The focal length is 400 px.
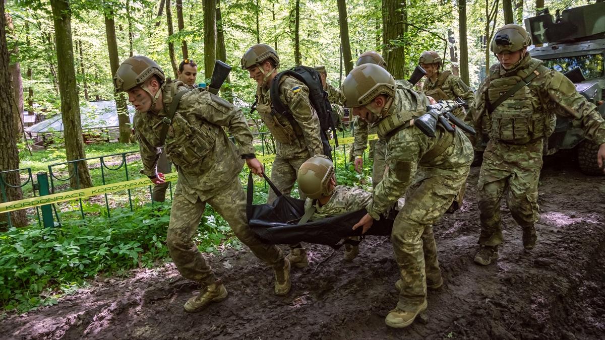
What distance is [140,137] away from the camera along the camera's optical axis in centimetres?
349

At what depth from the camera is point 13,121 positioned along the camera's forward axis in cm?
534

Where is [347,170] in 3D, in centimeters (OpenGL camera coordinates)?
(85, -1, -742)

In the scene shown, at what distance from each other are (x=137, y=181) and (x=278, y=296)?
294 centimetres

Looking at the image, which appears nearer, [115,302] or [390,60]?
[115,302]

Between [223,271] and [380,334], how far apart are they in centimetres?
190

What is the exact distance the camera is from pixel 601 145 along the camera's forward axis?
11.3 feet

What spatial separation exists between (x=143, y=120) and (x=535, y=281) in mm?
3693

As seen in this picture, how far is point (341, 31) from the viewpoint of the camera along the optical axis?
14.2 metres

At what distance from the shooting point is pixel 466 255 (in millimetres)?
4090

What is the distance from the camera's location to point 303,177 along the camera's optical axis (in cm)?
324

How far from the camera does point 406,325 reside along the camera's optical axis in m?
2.98

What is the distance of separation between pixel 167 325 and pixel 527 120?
3.75 m

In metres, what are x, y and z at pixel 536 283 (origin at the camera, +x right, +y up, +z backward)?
(2.06, -1.00, -3.49)

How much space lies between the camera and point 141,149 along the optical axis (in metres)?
3.57

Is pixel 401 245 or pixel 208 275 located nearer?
pixel 401 245

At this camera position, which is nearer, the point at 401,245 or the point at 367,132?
the point at 401,245

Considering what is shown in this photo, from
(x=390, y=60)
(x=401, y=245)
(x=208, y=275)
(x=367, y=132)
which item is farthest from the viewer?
(x=390, y=60)

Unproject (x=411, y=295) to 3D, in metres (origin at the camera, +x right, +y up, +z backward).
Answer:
(0.84, -0.97, -3.07)

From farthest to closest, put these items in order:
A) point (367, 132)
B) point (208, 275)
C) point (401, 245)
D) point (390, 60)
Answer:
point (390, 60) → point (367, 132) → point (208, 275) → point (401, 245)

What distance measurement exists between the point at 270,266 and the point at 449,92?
4320 mm

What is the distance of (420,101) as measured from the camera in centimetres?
321

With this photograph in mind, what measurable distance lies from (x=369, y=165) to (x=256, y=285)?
459 centimetres
